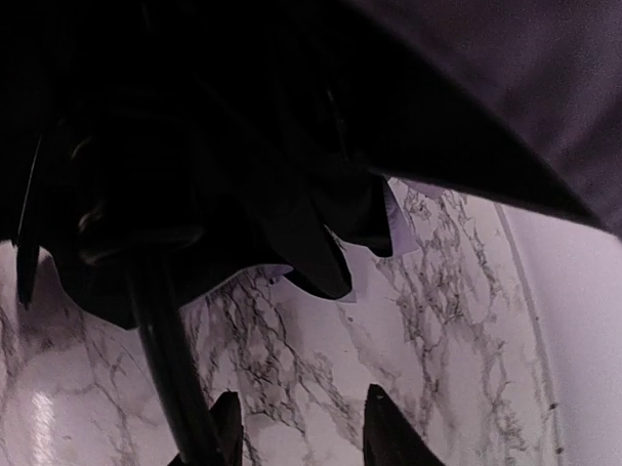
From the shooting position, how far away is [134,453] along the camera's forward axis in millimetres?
228

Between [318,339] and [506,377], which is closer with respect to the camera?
[318,339]

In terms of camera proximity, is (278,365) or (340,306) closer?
(278,365)

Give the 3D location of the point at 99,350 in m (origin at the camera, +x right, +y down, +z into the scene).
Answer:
(-0.183, 0.104, 0.259)

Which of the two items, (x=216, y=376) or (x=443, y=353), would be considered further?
(x=443, y=353)

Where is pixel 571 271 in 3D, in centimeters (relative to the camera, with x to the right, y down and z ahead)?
(36.5, 5.5, 40.1)

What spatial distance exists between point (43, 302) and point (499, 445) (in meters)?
0.509

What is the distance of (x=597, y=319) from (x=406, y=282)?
0.918ft

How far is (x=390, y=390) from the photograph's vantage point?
0.324 m

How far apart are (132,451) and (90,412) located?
0.048 metres

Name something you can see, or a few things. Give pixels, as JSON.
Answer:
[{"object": "shaft", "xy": [164, 334]}]

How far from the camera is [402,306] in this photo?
0.373m

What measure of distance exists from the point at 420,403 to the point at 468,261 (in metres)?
0.199

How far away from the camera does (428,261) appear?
1.357ft

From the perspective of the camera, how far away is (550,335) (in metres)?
0.418

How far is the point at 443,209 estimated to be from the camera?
465 mm

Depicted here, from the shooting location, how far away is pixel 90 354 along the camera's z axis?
25.4 centimetres

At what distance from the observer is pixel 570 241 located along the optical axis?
40.6 cm
